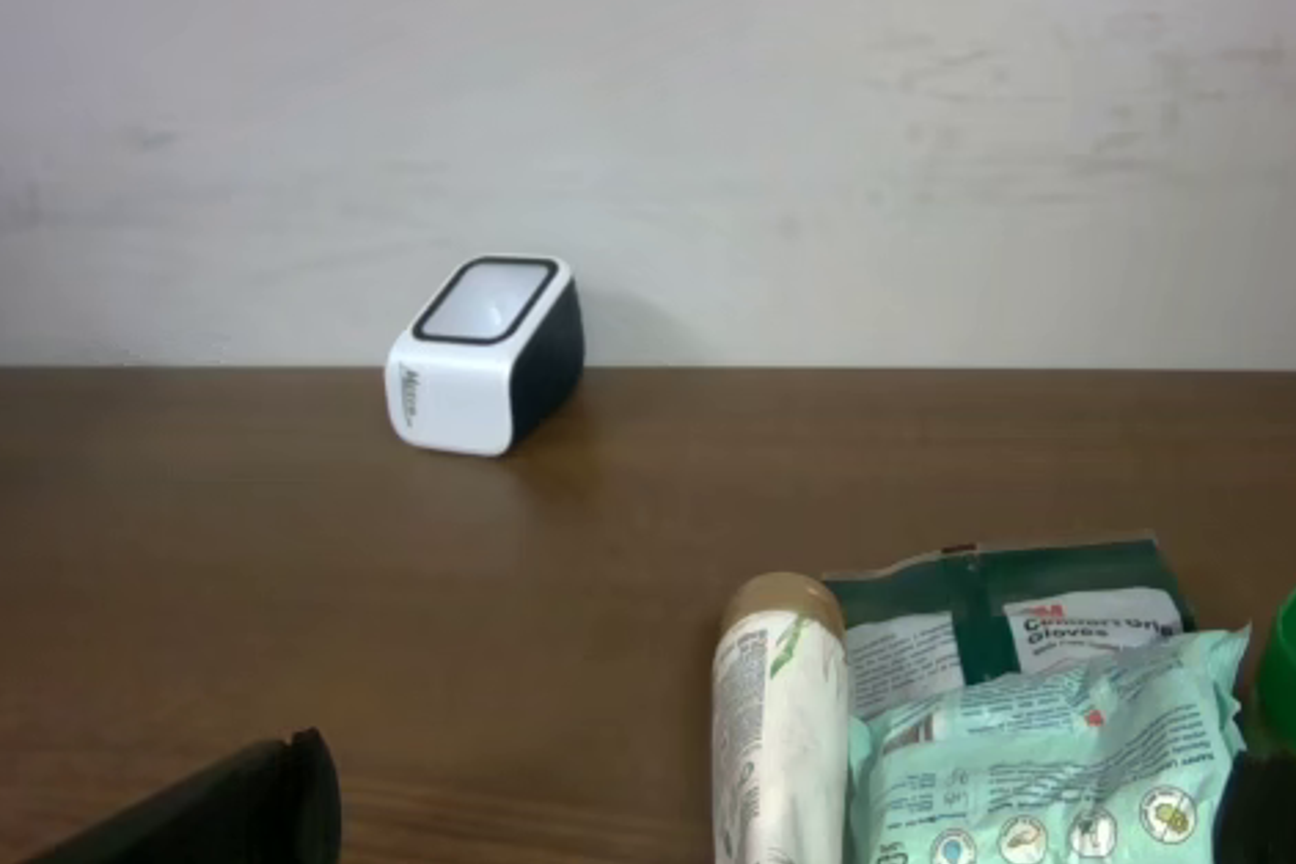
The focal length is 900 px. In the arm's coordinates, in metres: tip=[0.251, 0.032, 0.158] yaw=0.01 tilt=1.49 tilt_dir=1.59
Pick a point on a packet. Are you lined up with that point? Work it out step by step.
Packet: at (1038, 780)
Spot straight below the gripper: below the image
Error right in the image ≈ 0.068 m
Error up in the image ≈ 0.103 m
Image right, in the arm's axes = (cos(yaw), sin(yaw)) = (cos(0.01), sin(0.01)) = (1.000, 0.010)
Image up, in the arm's axes = (-sin(yaw), cos(yaw)) = (-0.010, 1.000)
Move = error right · image right + error up · image up = 0.068 · (1.000, 0.010) + 0.103 · (-0.010, 1.000) = (0.067, 0.104) m
New position = tip + move = (0.251, 0.032) + (0.067, 0.104) = (0.318, 0.136) m
Length of the move = √(0.067² + 0.104²) = 0.124 m
Lined up (within 0.02 m)? 0.124 ≥ 0.02, so no
